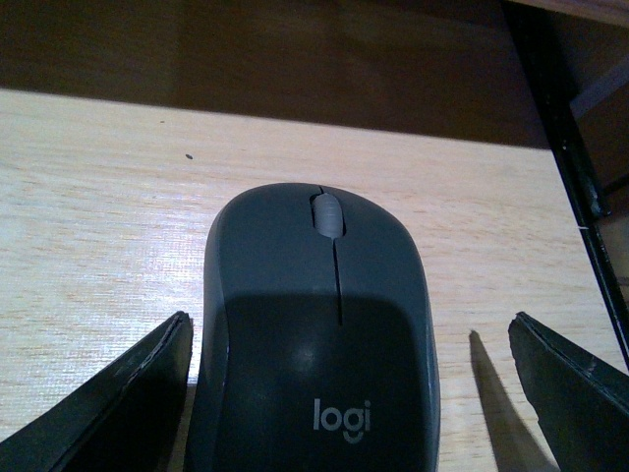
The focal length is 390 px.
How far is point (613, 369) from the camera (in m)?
0.077
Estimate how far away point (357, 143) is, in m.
0.146
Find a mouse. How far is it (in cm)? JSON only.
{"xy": [319, 374], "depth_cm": 8.0}
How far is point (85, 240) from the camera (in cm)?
11.1
